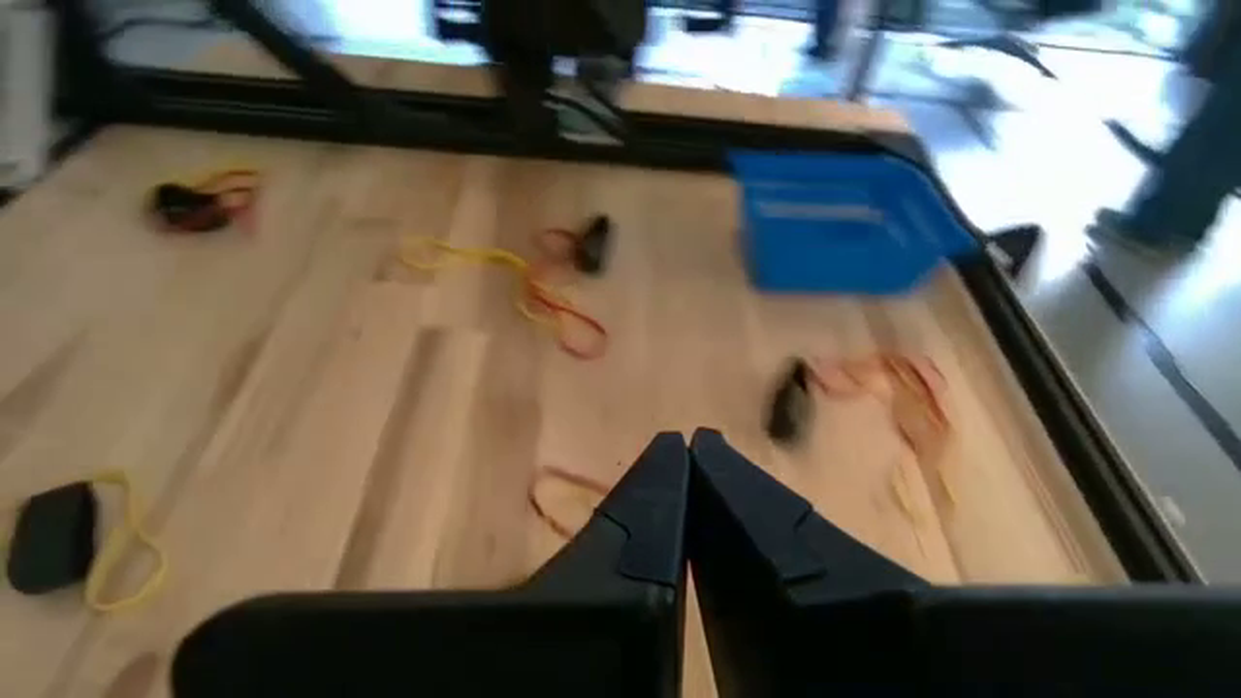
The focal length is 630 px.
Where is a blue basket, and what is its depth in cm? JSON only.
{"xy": [850, 225], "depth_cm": 52.8}
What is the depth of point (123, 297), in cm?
40.1
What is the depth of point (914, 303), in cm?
47.2
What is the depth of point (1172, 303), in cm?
194.8
